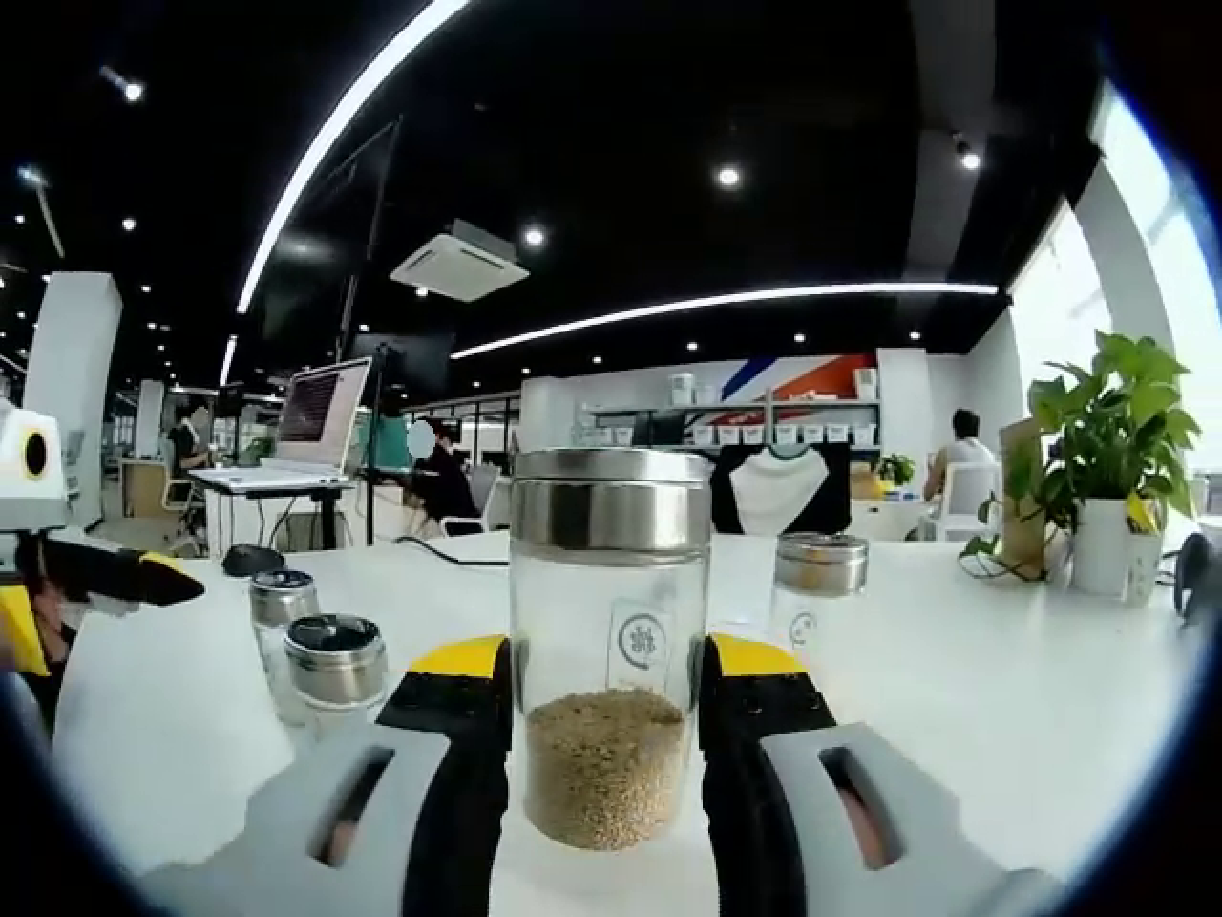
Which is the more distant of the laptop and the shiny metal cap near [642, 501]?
The laptop

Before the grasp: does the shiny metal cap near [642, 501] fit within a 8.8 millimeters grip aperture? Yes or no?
No

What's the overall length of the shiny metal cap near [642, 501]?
46 millimeters

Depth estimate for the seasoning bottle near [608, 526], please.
83 millimeters

